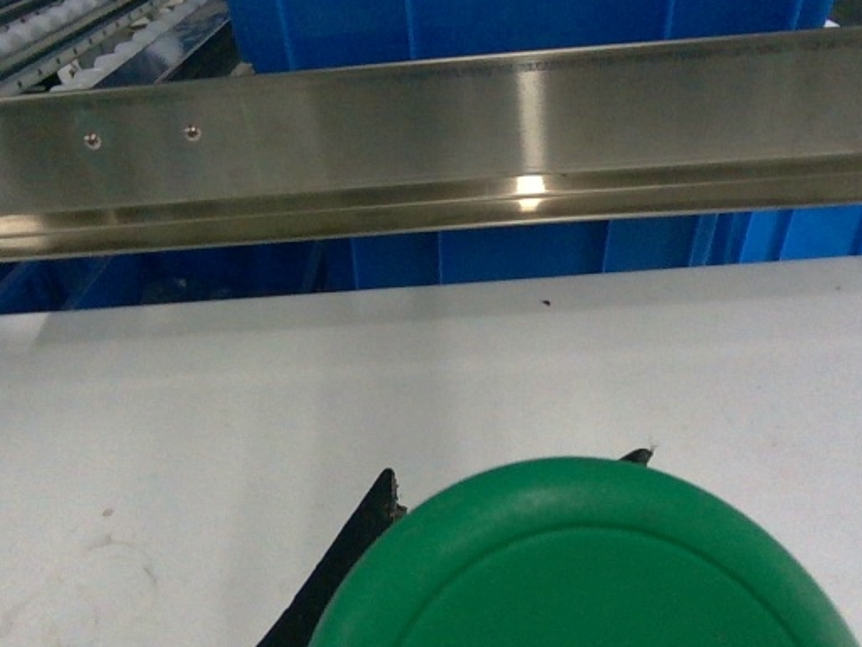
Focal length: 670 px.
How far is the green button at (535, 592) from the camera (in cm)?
7.7
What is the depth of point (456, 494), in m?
0.084
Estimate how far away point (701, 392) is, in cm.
40.9
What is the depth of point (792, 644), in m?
0.070
